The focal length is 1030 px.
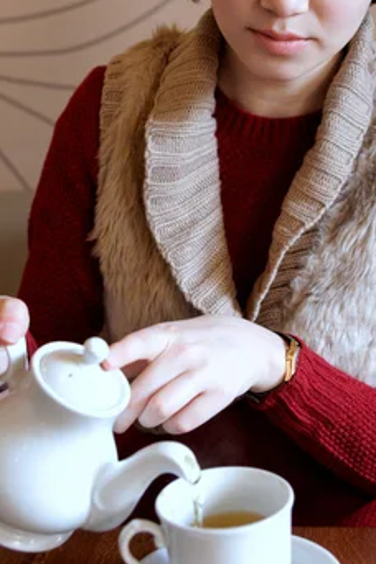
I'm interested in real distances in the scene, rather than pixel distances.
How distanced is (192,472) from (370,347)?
0.40 metres

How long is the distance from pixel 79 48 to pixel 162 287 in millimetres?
480

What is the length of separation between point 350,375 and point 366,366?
0.02 metres

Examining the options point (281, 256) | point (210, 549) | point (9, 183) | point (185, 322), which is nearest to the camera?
point (210, 549)

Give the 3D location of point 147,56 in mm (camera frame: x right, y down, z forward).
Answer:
(-47, -262, 1191)

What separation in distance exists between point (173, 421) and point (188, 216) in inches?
13.6

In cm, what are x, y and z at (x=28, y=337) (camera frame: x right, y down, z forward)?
(-15, 5, 97)

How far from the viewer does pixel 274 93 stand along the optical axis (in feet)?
3.75

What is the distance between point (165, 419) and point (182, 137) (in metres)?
0.41

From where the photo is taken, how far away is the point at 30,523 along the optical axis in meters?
0.72

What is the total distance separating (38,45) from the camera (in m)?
1.43

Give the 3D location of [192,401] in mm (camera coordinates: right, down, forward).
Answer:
(3, 93, 816)

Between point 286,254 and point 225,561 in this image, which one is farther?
point 286,254

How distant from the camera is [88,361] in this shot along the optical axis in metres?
0.70

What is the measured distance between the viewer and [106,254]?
3.75 feet

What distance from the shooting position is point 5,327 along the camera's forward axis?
749 millimetres

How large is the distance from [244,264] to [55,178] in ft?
0.81

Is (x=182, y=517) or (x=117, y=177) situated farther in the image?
(x=117, y=177)

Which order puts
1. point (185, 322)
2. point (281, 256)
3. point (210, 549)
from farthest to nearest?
point (281, 256)
point (185, 322)
point (210, 549)

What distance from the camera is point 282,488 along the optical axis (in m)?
0.74

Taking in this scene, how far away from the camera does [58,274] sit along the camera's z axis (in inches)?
46.5

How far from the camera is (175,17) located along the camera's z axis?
4.69ft
